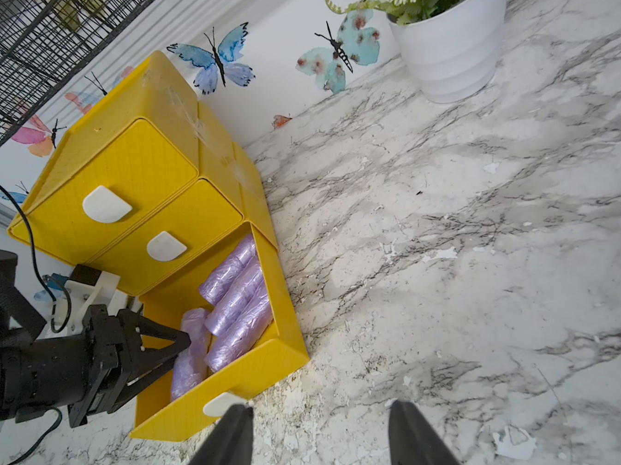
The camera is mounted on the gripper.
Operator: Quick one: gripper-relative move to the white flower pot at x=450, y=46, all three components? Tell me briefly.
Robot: Estimate: 15.1 cm right, 12.1 cm up and 34.3 cm forward.
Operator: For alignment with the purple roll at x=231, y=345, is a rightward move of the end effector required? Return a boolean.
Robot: False
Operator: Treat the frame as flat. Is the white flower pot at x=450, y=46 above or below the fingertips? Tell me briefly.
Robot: The white flower pot at x=450, y=46 appears above the fingertips in the frame.
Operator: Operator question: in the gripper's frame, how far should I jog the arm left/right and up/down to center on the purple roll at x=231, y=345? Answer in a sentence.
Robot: The sideways and vertical offset from the gripper's axis to the purple roll at x=231, y=345 is 9.0 cm left and 15.4 cm down.
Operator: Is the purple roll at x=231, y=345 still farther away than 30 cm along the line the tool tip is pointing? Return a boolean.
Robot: False
